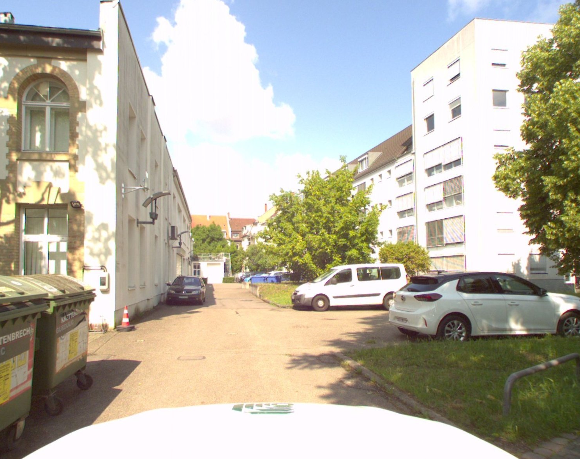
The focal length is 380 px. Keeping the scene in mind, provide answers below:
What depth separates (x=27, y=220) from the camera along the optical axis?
9875 millimetres

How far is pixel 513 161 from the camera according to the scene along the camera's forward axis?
1614 centimetres

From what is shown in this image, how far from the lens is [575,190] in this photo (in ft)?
46.8

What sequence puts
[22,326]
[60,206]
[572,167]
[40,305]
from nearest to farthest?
1. [22,326]
2. [40,305]
3. [60,206]
4. [572,167]

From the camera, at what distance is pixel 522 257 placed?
29.8 meters

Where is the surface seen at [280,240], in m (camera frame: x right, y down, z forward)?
(-0.75, 0.79, 25.97)

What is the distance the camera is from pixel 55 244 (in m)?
10.1

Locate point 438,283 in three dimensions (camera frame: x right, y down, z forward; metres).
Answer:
(3.02, 1.12, 8.03)

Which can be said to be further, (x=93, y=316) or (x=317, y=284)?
(x=317, y=284)

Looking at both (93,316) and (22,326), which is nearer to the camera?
(22,326)

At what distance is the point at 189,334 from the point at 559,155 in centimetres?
1367

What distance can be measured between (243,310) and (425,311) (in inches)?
358

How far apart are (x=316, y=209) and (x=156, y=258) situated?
11280mm

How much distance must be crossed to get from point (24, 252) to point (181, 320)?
4832 millimetres

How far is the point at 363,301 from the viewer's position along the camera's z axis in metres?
16.1

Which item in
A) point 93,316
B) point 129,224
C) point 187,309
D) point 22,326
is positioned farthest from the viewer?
point 187,309

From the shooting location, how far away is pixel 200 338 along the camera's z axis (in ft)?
27.0

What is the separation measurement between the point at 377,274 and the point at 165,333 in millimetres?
10066

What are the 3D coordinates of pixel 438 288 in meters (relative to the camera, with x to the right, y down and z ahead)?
(3.01, 1.22, 7.97)

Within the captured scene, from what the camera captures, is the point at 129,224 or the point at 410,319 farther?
the point at 129,224

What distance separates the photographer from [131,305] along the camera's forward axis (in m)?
11.0

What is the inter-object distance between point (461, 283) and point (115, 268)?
8602mm

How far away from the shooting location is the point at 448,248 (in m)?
32.4
